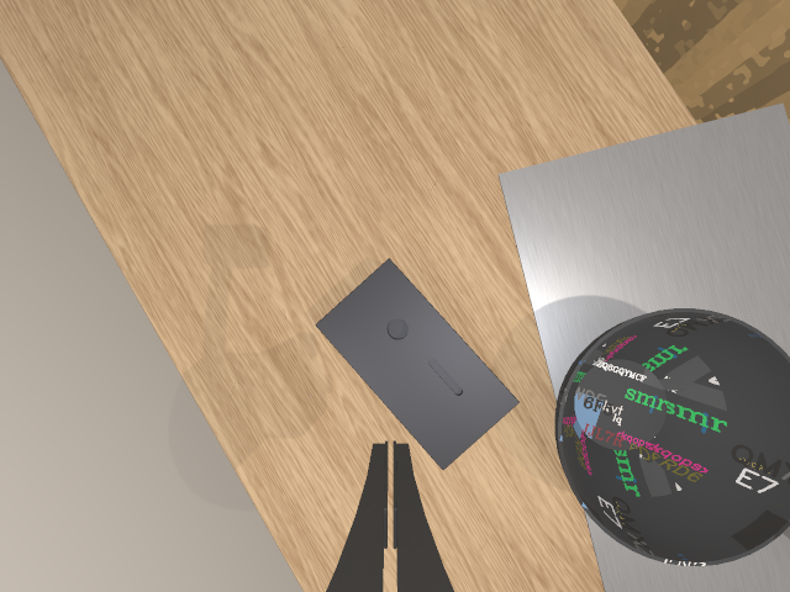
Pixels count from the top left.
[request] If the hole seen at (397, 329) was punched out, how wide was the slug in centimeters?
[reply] 1.5 cm.
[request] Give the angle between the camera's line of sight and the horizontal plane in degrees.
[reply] 87°.
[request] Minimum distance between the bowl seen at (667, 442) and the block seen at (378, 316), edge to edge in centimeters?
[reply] 2.3 cm.
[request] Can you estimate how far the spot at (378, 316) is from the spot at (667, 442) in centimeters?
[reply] 25.3 cm.
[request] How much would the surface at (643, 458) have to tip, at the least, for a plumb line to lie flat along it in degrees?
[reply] 38°.
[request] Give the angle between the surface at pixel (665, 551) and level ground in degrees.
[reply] 77°.
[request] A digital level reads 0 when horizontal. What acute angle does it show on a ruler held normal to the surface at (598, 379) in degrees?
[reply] 90°.
